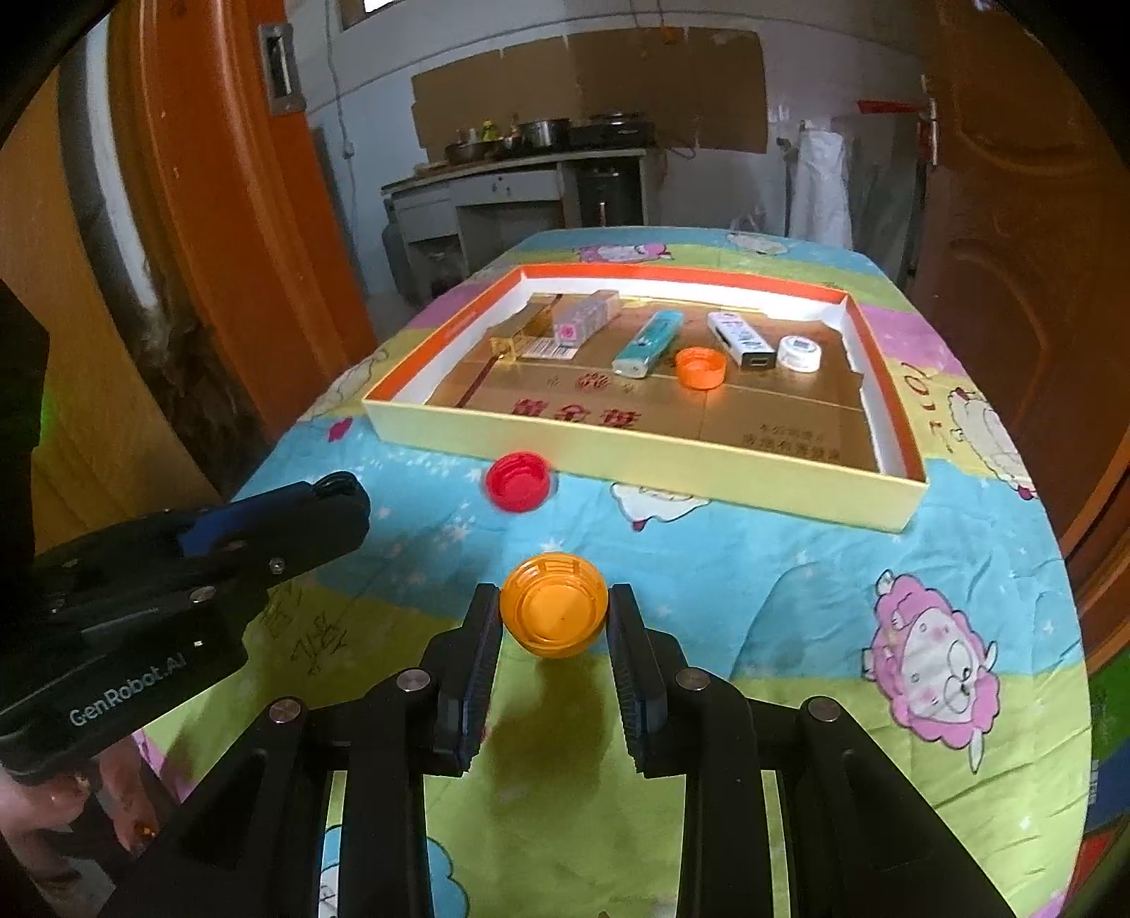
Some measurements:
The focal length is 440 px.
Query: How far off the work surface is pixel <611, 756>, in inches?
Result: 0.0 inches
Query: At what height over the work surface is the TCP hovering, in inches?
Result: 1.3 inches
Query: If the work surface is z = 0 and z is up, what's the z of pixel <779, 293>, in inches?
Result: 0.9 inches
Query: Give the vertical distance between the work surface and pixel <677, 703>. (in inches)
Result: 2.6 inches
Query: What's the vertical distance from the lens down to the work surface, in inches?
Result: 5.9 inches
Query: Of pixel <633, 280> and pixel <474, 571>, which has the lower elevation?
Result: pixel <474, 571>
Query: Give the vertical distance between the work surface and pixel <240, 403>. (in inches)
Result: 1.6 inches
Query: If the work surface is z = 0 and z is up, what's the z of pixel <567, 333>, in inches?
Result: 0.7 inches
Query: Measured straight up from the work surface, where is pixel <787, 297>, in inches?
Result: 0.8 inches
